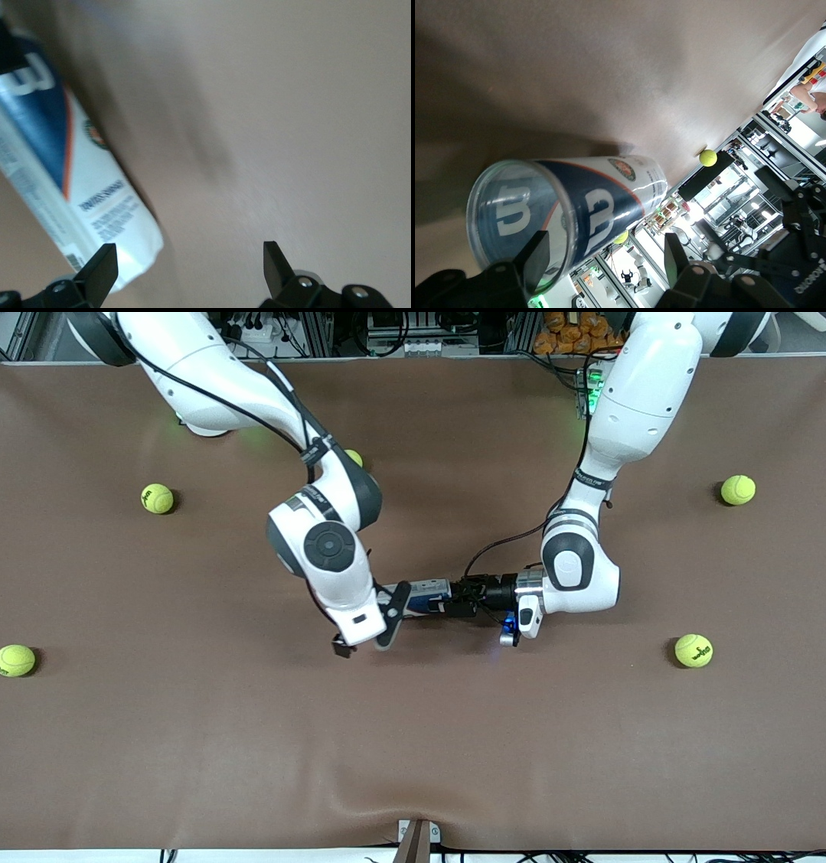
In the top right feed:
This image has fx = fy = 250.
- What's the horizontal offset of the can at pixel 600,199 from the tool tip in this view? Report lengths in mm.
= left 2
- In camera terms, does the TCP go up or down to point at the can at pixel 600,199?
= up
